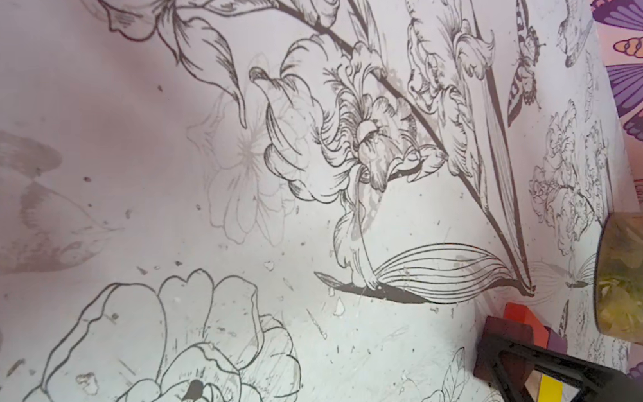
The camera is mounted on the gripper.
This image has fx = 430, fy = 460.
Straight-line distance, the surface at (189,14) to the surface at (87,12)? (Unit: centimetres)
3.2
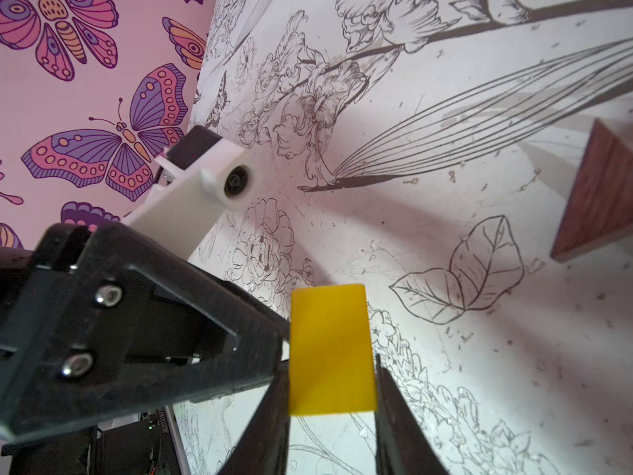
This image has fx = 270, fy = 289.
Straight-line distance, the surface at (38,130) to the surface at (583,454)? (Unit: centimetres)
70.3
